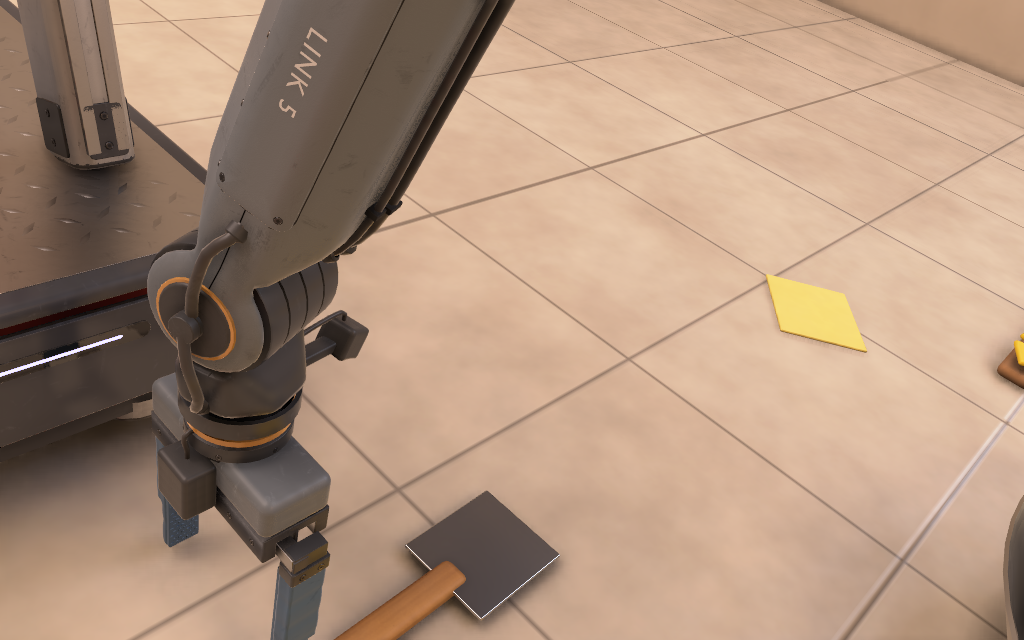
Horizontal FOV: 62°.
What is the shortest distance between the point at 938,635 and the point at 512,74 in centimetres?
123.0

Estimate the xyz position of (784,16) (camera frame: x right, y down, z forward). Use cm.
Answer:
(82.4, -91.8, 256.6)

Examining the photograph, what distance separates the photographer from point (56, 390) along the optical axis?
616 millimetres

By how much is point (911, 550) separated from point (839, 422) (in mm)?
181

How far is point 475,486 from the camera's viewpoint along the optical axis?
0.779m

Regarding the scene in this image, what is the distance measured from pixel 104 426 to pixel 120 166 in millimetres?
225

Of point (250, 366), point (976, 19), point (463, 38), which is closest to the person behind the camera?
point (463, 38)

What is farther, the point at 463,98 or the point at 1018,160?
the point at 1018,160

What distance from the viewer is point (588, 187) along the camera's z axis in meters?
1.328

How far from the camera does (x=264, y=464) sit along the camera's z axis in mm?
495

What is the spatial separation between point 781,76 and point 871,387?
3.995 feet

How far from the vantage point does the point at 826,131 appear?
1.802 metres

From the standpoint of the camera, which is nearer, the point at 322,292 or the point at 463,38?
the point at 463,38

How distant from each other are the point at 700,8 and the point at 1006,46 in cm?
95.0

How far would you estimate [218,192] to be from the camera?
379 millimetres

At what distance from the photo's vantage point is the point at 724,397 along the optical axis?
973 mm

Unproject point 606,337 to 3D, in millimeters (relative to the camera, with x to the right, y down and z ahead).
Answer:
(113, 21, 1015)

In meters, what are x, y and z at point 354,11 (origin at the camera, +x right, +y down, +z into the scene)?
(-0.057, -0.112, 0.308)

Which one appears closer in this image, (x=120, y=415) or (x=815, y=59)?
(x=120, y=415)

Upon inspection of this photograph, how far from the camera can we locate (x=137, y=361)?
0.655m

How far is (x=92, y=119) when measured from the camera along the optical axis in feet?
2.212

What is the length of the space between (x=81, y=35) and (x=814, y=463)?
800mm

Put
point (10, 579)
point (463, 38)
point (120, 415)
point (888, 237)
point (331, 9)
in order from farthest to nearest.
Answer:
point (888, 237) → point (120, 415) → point (10, 579) → point (463, 38) → point (331, 9)
